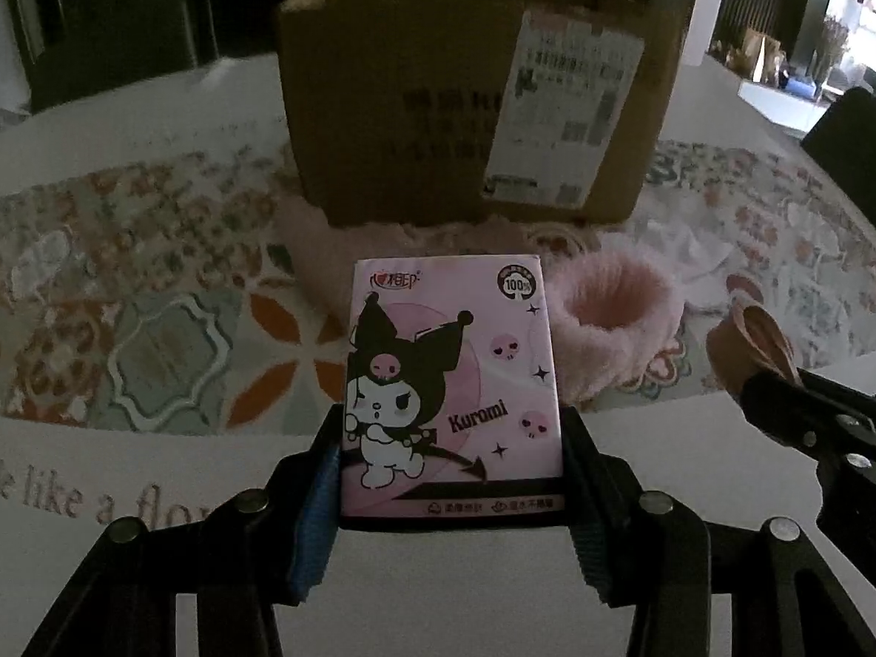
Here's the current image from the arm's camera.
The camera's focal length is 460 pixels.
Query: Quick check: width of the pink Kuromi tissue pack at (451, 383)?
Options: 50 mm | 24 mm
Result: 50 mm
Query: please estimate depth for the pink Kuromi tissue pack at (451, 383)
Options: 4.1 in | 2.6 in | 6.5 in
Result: 4.1 in
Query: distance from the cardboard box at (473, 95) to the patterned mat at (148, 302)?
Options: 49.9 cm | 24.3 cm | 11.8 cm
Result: 24.3 cm
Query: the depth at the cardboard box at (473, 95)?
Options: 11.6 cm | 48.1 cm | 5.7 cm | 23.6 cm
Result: 23.6 cm
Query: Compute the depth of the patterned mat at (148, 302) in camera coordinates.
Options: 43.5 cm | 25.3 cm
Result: 25.3 cm
